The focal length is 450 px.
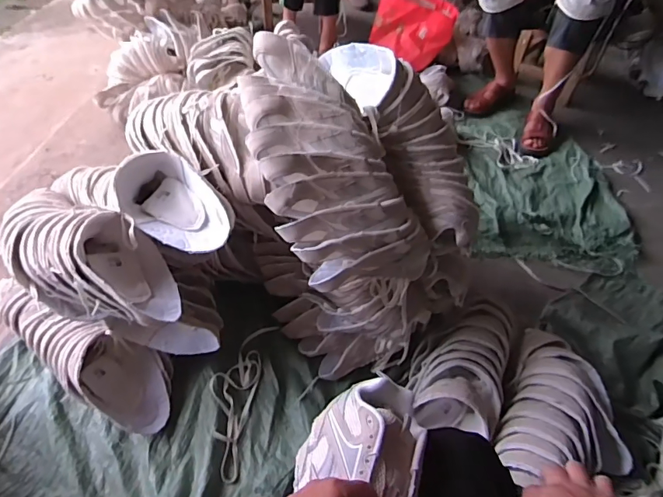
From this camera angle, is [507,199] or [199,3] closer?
[507,199]

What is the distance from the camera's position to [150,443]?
905 mm

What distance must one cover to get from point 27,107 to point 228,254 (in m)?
1.374

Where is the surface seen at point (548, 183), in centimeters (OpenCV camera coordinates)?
(77.6, -23.2, 159.5)

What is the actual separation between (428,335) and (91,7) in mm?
1582

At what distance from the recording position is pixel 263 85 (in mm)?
755

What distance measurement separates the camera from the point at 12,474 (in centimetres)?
85.7

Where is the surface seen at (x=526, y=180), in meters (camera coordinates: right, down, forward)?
(0.684, -0.239, 1.564)

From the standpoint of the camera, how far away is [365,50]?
2.912ft

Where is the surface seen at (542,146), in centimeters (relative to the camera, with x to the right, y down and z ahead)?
(80.6, -39.0, 170.0)

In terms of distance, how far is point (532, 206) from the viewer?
1500mm

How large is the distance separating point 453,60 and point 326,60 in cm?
134.1

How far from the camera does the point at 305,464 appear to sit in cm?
51.8

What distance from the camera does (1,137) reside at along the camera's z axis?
5.394ft

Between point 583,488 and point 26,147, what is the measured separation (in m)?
1.864

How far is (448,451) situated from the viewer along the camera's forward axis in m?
0.535

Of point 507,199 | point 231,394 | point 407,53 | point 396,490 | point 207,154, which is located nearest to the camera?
point 396,490

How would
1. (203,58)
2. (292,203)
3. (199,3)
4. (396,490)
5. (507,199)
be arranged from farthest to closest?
(199,3) > (507,199) > (203,58) > (292,203) > (396,490)

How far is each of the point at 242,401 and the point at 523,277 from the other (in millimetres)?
849

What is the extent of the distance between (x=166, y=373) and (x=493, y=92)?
1639 millimetres

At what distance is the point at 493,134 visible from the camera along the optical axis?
1.720m

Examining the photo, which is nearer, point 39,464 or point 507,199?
point 39,464
